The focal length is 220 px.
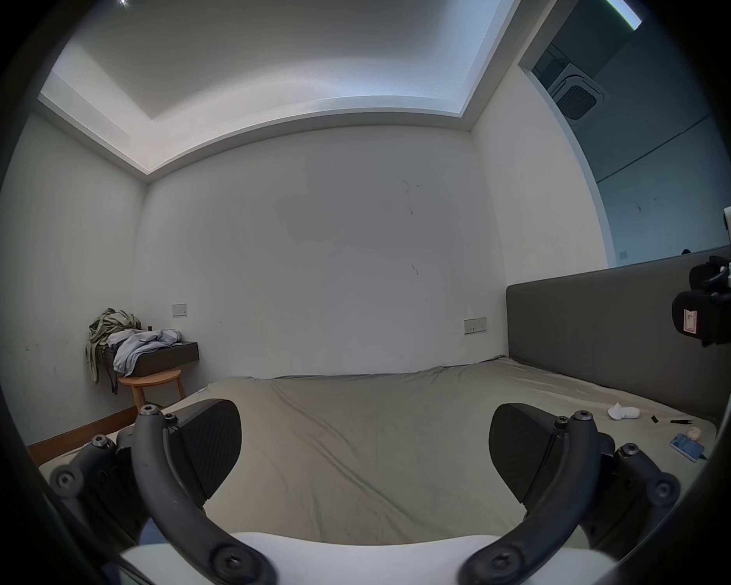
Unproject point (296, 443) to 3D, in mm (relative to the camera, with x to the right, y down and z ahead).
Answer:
(-233, 504, 610)

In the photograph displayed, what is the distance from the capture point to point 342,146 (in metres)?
1.437

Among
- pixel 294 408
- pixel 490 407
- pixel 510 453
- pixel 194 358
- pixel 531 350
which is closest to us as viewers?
pixel 510 453

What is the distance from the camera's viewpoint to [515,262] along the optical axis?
4.104 feet

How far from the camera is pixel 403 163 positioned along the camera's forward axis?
4.692ft

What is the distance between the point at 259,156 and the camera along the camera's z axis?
1430 mm

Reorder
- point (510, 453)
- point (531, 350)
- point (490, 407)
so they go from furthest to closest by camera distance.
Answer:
point (531, 350)
point (490, 407)
point (510, 453)

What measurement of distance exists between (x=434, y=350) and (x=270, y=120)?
2.123 metres

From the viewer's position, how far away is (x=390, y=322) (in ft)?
4.461

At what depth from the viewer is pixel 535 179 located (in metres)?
0.925

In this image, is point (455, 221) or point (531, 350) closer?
point (531, 350)

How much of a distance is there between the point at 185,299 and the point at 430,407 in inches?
70.88

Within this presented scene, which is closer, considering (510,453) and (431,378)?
(510,453)

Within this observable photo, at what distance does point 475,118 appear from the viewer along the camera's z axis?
4.270 feet

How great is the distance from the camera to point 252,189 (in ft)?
4.622

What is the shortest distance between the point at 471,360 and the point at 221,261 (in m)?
1.877

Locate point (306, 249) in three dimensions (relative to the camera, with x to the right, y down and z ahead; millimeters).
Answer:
(-384, -278, 1383)

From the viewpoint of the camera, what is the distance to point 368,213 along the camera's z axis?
4.598ft

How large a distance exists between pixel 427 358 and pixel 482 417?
2.267 ft

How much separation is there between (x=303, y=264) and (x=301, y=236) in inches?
7.40

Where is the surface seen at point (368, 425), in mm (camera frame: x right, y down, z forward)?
(8, 493, 730)

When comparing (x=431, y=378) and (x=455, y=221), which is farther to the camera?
(x=455, y=221)

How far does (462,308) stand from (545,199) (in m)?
0.859
